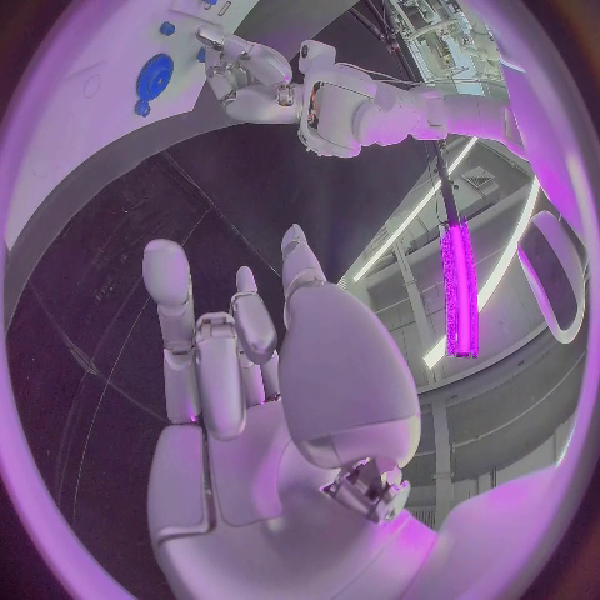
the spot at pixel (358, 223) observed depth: 1167 millimeters
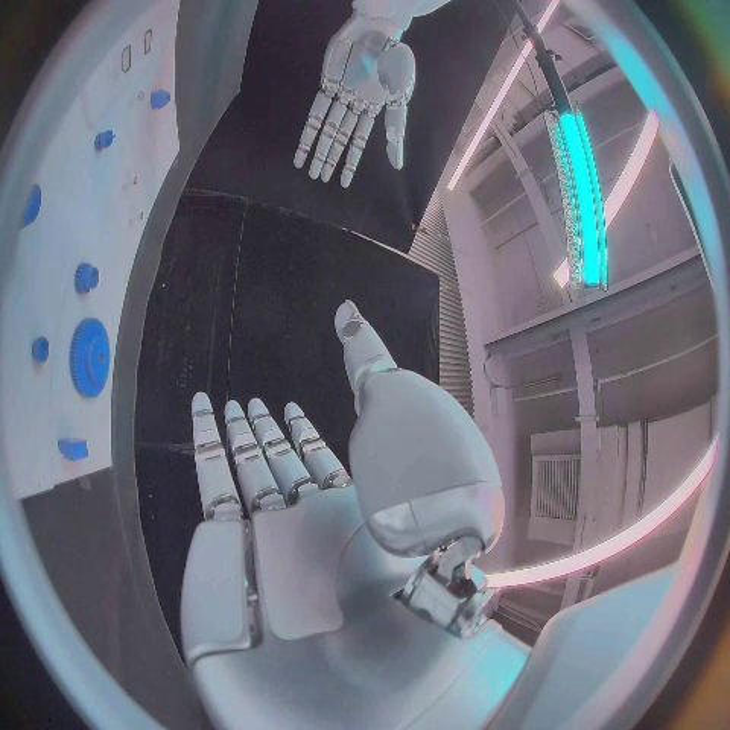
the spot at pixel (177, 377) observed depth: 574 millimeters
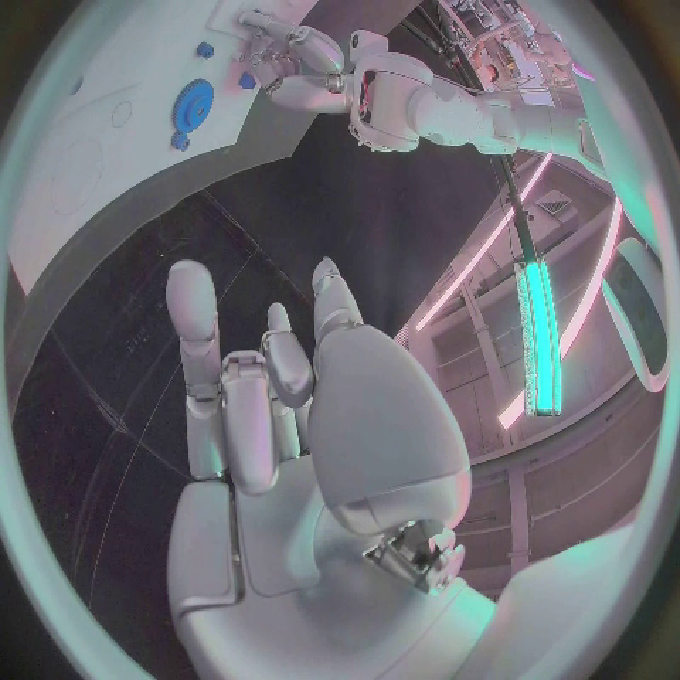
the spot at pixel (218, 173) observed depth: 301 millimeters
